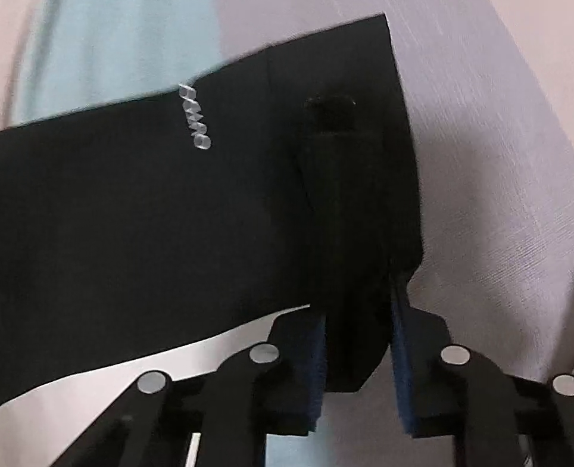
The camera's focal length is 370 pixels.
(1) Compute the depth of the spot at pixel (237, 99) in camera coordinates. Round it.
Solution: 14 centimeters
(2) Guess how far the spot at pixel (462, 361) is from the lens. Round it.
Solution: 7 centimeters
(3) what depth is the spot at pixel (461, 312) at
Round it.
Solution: 13 centimeters
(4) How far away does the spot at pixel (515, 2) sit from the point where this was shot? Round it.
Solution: 13 centimeters
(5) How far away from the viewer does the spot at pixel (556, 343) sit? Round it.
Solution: 12 centimeters
